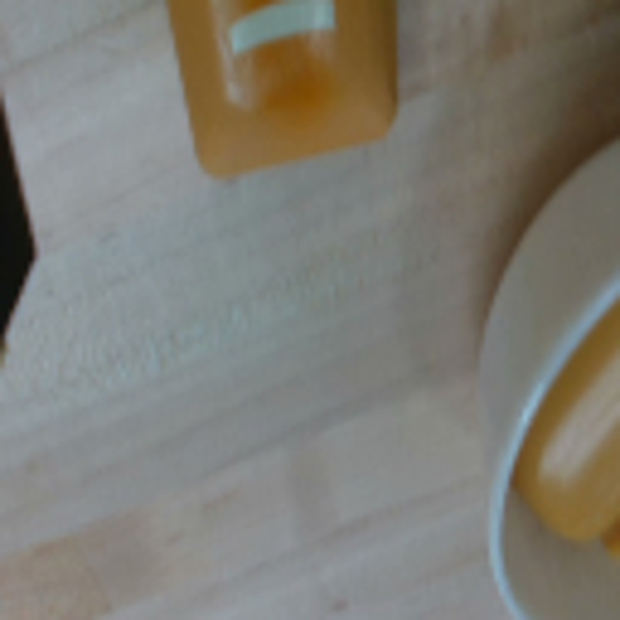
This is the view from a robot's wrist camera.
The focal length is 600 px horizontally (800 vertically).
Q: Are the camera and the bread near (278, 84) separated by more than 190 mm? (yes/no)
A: No
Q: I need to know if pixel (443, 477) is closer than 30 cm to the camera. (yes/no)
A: Yes
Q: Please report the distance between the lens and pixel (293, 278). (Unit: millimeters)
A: Approx. 166 mm
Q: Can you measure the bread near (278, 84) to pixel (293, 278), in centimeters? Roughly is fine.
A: Approx. 5 cm
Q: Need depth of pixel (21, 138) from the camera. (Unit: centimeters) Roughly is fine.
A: Approx. 14 cm
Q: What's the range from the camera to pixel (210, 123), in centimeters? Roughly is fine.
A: Approx. 13 cm
